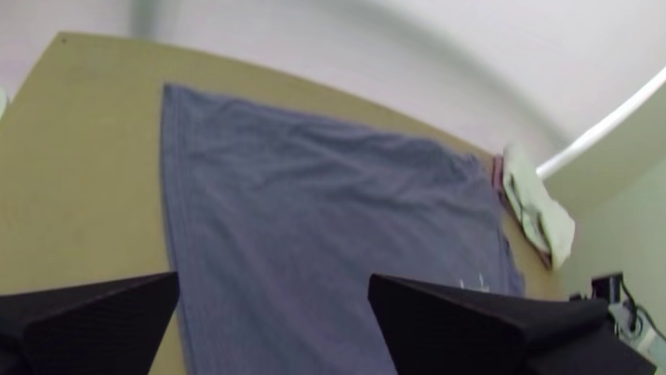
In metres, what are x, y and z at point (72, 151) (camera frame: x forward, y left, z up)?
(0.279, 0.297, 0.047)

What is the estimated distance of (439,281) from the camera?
456 mm

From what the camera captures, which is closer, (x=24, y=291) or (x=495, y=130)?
(x=24, y=291)

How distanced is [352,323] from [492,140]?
768mm

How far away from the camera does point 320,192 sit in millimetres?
424

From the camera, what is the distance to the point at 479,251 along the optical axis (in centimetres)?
54.8

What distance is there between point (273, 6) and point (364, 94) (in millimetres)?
280

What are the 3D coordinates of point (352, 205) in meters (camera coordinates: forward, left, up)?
(0.440, -0.026, -0.024)

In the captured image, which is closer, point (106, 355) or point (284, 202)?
point (106, 355)

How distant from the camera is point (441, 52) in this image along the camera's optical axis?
0.60m

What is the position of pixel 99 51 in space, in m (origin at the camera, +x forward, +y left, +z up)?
(0.357, 0.337, 0.214)

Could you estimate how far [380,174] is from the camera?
1.649 ft

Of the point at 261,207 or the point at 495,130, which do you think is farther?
the point at 495,130

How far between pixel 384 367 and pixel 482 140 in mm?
744

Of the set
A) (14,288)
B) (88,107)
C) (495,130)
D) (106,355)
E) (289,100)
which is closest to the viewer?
(106,355)

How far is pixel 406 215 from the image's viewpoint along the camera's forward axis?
0.49 metres

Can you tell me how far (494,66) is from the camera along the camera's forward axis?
0.64 meters

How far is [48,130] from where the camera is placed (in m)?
0.27

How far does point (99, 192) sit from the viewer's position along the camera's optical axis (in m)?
0.28

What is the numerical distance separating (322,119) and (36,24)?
0.56 meters

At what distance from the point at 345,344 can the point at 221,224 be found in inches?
7.79

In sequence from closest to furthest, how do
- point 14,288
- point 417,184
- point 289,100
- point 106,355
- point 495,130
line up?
point 106,355
point 14,288
point 289,100
point 417,184
point 495,130

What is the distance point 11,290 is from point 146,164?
0.21 meters
